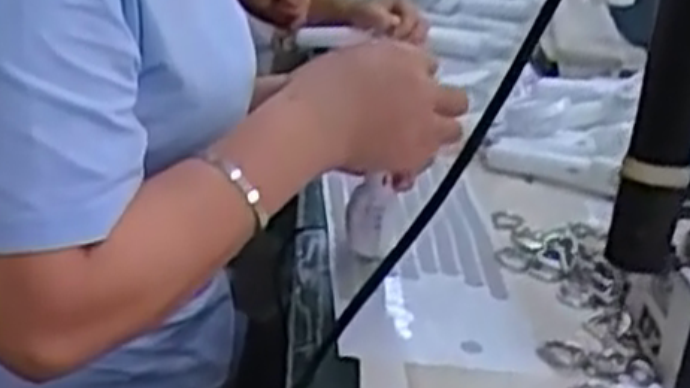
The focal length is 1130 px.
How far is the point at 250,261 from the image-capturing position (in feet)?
4.543

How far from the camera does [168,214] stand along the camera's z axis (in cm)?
65.2

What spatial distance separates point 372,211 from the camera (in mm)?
856

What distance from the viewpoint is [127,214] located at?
629 mm

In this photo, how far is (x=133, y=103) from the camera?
64.7 cm

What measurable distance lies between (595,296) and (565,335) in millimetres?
58

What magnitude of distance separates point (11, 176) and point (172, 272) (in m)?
0.112

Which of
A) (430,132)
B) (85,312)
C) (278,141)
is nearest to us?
(85,312)

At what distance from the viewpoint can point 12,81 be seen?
1.869 feet

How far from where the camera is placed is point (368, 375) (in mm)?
727

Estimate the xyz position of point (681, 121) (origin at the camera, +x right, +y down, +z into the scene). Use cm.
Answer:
(18.1, -3.9, 65.1)

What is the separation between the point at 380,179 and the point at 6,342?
31.5cm

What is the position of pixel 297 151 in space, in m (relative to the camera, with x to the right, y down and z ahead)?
(-0.029, -0.026, 0.699)

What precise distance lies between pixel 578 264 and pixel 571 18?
2.039 ft

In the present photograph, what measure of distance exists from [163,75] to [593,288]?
0.377 metres

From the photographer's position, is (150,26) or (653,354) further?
(653,354)

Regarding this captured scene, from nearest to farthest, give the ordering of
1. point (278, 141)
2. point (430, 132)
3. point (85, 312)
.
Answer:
point (85, 312), point (278, 141), point (430, 132)

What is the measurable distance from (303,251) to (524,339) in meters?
0.180

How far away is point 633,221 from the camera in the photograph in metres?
0.668

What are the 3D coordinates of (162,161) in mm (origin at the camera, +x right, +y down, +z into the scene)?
(-115, -20, 708)

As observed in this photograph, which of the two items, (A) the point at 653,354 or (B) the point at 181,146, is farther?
(A) the point at 653,354

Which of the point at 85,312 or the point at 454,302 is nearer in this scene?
the point at 85,312

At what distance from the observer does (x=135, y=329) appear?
65.4cm
